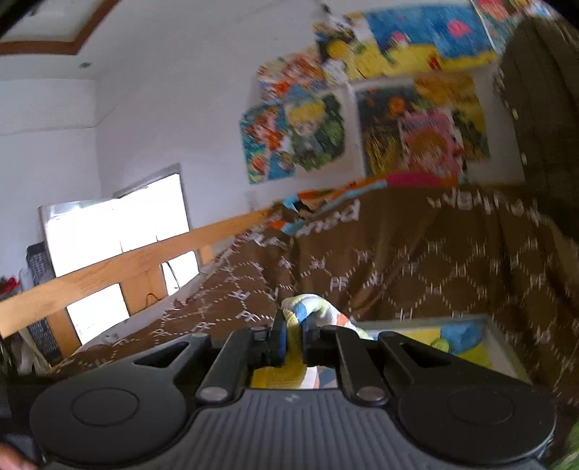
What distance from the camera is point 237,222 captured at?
891mm

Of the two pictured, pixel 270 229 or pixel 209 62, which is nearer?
pixel 270 229

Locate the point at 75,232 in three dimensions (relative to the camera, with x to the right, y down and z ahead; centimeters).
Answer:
(-150.2, -13.2, 140.2)

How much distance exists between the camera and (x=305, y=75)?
3.333 ft

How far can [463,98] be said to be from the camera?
772mm

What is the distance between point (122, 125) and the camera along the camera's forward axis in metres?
1.646

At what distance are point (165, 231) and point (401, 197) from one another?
5.210 feet

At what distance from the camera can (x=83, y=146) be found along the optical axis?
1760 mm

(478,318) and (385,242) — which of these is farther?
(385,242)

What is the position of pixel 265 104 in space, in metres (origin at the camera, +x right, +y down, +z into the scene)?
(-0.133, -0.703, 1.139)

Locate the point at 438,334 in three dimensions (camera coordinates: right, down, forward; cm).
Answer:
(22.2, 12.6, 35.3)

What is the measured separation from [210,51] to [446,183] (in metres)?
1.421

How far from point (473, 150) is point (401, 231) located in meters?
0.644

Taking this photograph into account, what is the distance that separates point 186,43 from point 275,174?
3.693 feet

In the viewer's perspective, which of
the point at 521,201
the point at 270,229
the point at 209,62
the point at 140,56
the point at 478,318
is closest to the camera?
the point at 478,318

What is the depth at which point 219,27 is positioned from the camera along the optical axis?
110.7 centimetres

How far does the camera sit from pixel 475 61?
2.215 feet

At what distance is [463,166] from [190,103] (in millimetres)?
1446

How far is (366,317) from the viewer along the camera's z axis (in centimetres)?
44.8

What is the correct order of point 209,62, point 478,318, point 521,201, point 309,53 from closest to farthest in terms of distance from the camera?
1. point 478,318
2. point 521,201
3. point 309,53
4. point 209,62

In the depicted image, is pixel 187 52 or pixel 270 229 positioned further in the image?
pixel 187 52

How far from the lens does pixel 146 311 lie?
1.569ft

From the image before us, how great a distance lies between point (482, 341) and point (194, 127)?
1.581m
